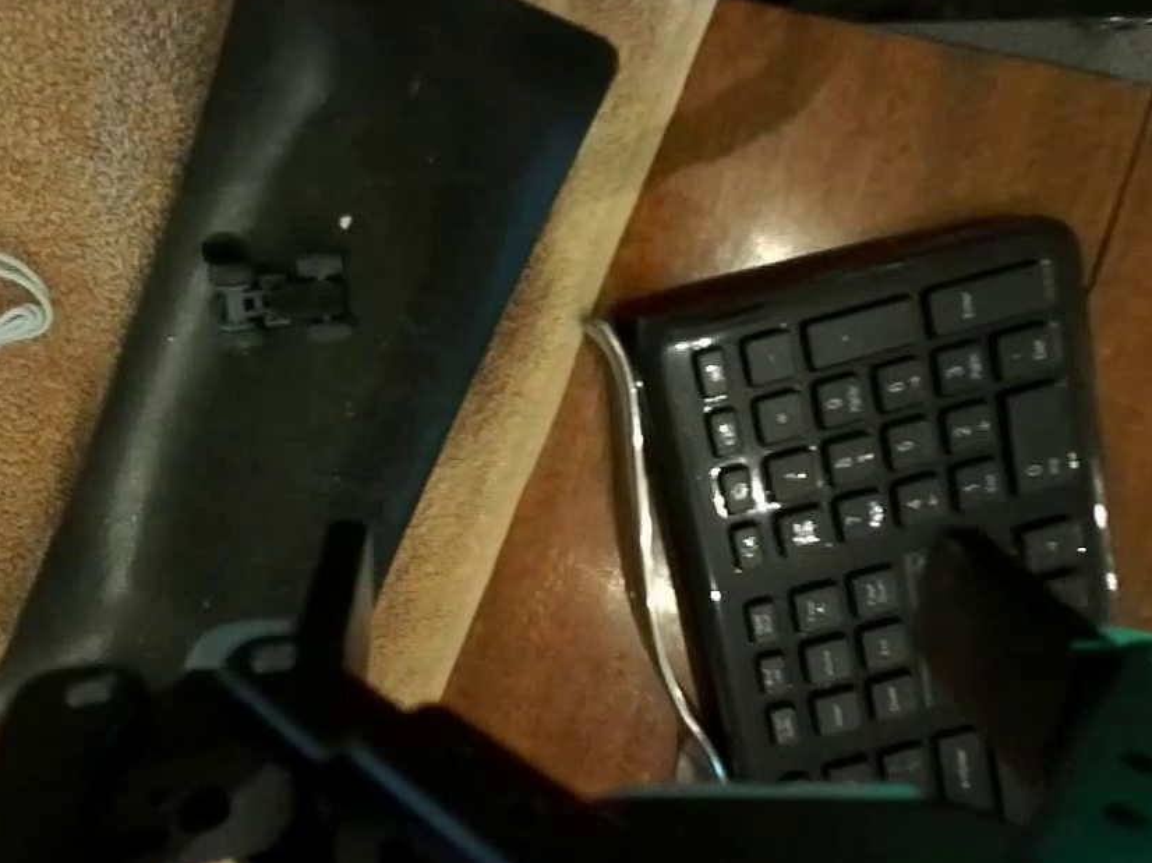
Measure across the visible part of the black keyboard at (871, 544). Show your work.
True size ≈ 13.6 cm
Edge pixels: (677, 581), (1100, 502)
Size in pixels = √((1100 − 677)² + (581 − 502)²) = 430 px
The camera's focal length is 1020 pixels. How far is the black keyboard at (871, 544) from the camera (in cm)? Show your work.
Depth = focal length × true size ÷ size in pixels = 1020 × 13.6 ÷ 430 = 32.3 cm
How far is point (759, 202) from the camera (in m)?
0.316
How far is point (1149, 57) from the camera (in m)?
1.020
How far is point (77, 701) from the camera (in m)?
0.105
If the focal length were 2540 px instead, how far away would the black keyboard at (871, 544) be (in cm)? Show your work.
Depth = focal length × true size ÷ size in pixels = 2540 × 13.6 ÷ 430 = 80.3 cm
